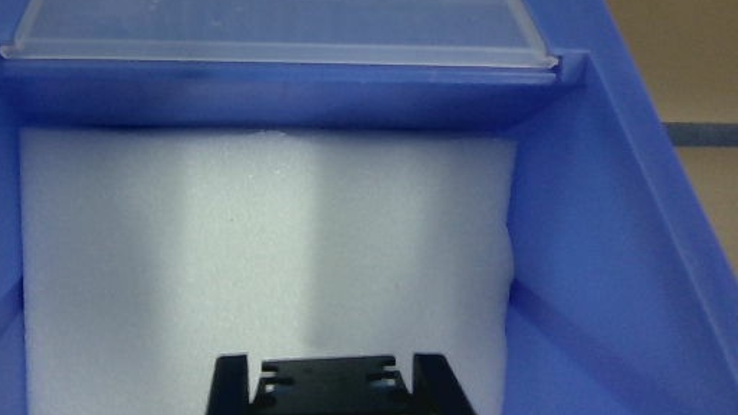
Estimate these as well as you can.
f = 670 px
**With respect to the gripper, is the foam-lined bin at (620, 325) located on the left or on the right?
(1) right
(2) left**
(1) right

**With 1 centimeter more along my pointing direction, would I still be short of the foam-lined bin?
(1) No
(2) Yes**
(2) Yes

